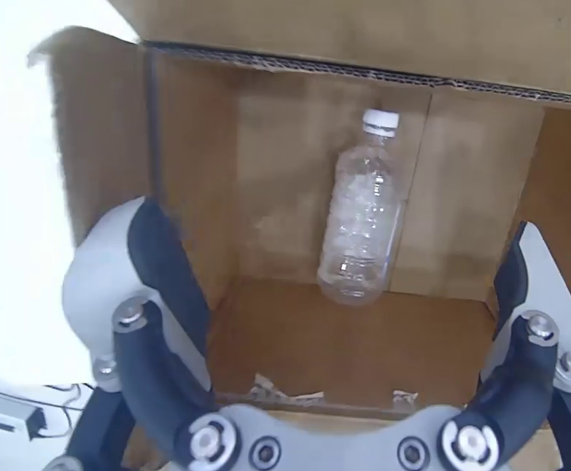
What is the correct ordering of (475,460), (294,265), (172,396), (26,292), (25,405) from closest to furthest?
(475,460) < (172,396) < (294,265) < (26,292) < (25,405)

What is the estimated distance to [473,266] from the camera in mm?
353

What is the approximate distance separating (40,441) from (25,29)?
5.984ft

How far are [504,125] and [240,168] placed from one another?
0.839 feet

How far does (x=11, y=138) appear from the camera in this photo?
0.380 meters

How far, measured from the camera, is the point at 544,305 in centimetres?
8.0

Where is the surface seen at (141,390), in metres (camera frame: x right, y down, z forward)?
(-0.028, 0.030, 0.074)

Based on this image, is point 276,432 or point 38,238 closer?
point 276,432

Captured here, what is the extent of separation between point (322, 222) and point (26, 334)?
1.381 feet

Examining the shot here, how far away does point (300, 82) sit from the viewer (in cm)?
30.4

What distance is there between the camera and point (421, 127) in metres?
0.301

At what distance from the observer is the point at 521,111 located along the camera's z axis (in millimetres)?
280

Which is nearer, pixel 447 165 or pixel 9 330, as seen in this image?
pixel 447 165

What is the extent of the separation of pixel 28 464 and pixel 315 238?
2011 mm

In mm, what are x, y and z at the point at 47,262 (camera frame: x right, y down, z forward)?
(-274, 30, 442)

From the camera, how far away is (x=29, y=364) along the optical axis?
0.520 meters

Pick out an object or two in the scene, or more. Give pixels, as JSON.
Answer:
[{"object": "bottle", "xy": [363, 214]}]

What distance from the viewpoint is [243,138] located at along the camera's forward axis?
0.335 meters
